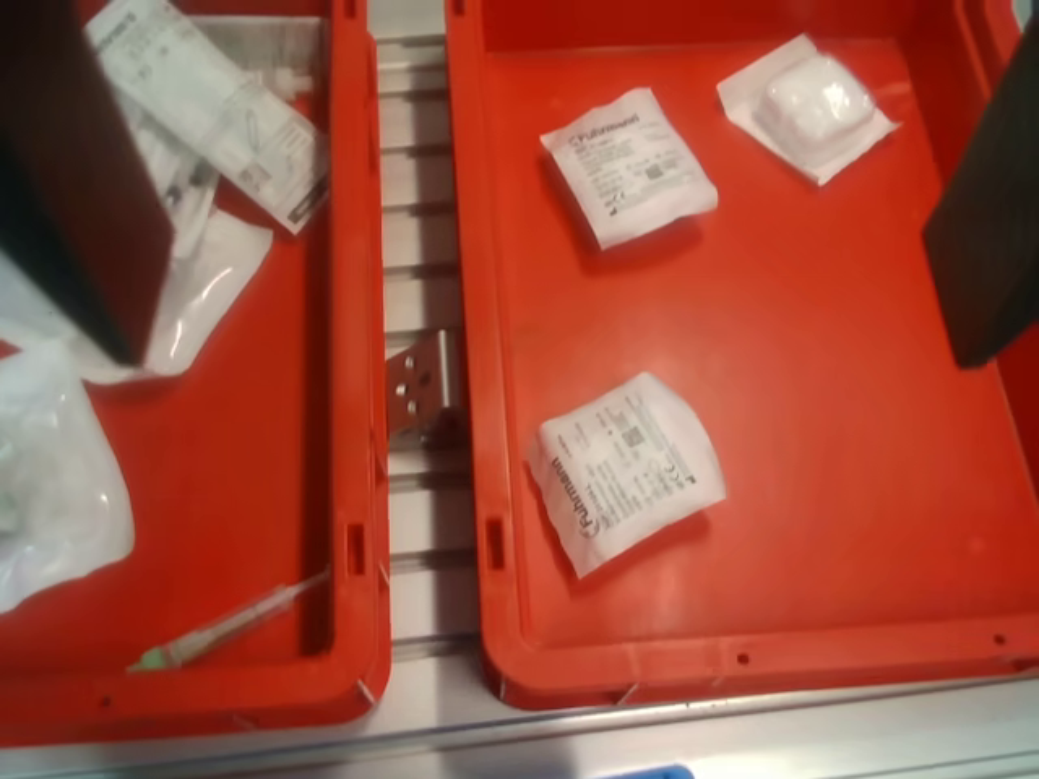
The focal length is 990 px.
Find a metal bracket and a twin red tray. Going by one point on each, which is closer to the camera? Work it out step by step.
Metal bracket: pixel (422, 387), depth ≈ 47.5 cm
Twin red tray: pixel (195, 692), depth ≈ 36.9 cm
Depths: 36.9 < 47.5
Answer: twin red tray
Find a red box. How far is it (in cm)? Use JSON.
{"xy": [749, 658], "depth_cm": 38.2}
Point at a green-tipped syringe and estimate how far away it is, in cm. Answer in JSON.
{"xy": [229, 627], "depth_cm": 45.0}
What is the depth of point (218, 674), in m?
0.372
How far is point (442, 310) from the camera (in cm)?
52.7
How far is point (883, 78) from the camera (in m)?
0.598
